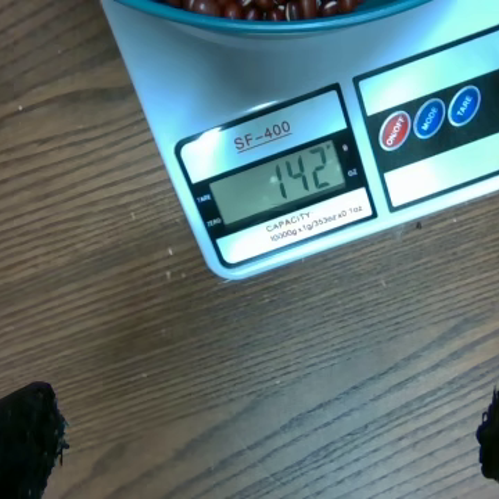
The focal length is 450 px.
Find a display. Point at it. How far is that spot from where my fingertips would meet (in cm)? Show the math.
Where the fingertips would meet: pixel (277, 409), depth ≈ 9.5 cm
Display: pixel (300, 175), depth ≈ 18.1 cm
Forward = object depth - fingertip depth = 18.1 - 9.5 = 8.6 cm
Right of the fingertips ≈ 0.8 cm
Down from the fingertips ≈ -6.4 cm
Total distance = √(forward² + right² + down²) = √(8.6² + 0.8² + (-6.4)²) = 10.7 cm
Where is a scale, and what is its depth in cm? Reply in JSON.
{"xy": [340, 130], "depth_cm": 17.7}
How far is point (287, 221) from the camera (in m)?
0.186
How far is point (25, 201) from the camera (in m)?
0.198
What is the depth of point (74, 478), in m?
0.225
